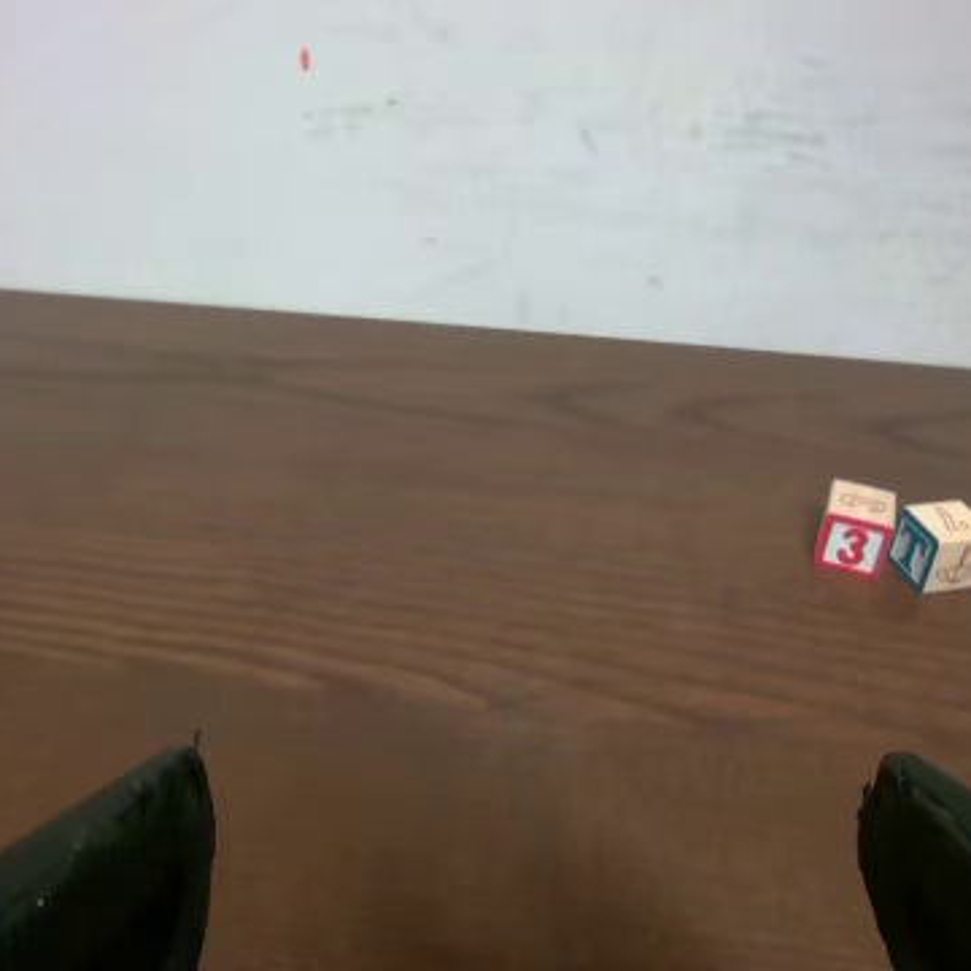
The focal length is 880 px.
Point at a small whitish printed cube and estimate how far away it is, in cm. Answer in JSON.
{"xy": [945, 538], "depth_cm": 37.2}
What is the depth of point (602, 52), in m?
0.508
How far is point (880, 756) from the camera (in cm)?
31.0
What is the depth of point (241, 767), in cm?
29.3
